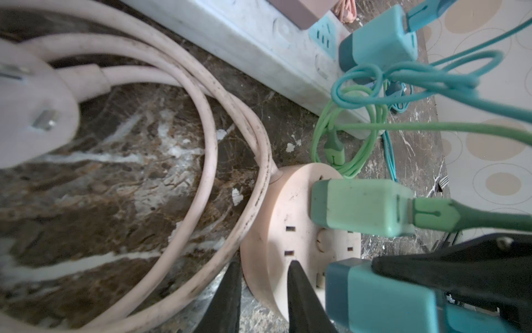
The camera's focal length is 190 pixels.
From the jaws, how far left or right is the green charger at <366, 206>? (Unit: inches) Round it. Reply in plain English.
The lateral offset of the green charger at <366, 206> from the gripper fingertips is 2 in right.
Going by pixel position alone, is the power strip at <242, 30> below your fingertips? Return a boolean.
False.
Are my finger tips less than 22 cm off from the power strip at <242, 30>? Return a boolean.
true
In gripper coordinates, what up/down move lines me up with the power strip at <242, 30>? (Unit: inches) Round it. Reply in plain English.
The up/down move of the end effector in its own frame that lines it up with the power strip at <242, 30> is 4 in up.
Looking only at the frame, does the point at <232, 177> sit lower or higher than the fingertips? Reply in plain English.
In the frame, the point at <232, 177> appears higher than the fingertips.
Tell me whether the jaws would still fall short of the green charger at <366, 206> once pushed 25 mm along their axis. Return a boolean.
false
